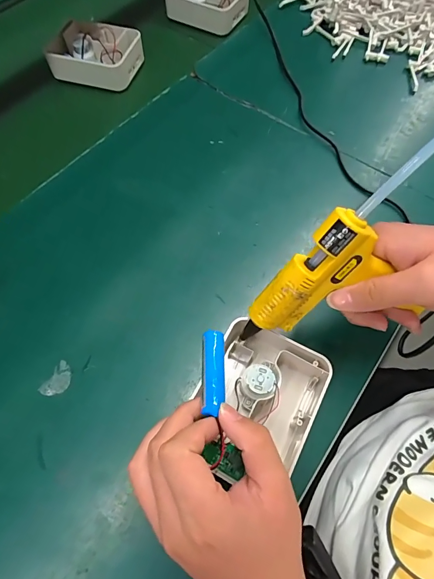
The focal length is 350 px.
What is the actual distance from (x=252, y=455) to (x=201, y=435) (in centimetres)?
3.7

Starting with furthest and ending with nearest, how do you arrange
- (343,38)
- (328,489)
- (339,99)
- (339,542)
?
(343,38) → (339,99) → (328,489) → (339,542)

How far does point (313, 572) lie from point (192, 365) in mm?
186

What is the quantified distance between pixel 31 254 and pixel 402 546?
1.468 ft

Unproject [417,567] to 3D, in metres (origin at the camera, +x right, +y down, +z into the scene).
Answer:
(0.155, 0.215, 0.271)

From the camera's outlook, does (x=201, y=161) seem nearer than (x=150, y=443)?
No

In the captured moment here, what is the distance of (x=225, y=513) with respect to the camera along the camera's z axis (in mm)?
204

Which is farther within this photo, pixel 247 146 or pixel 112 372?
pixel 247 146

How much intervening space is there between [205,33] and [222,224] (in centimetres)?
42.1

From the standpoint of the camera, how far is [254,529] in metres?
0.214

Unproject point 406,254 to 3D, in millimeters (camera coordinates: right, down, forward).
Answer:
(138, -25, 254)

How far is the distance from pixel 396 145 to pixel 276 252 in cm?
25.1

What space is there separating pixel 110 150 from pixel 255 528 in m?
0.445

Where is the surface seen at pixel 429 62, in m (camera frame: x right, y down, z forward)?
(0.336, -0.358, 0.552)

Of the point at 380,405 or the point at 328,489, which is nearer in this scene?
the point at 328,489

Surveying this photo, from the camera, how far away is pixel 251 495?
0.230 m

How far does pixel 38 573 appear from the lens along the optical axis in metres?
0.273

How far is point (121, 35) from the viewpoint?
0.549 m

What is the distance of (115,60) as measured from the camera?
1.722 ft

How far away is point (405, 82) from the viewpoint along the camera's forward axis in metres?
0.544

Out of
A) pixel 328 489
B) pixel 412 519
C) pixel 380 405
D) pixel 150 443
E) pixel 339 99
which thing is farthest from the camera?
pixel 339 99

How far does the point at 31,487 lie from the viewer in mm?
298

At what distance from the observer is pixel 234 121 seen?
1.643 feet
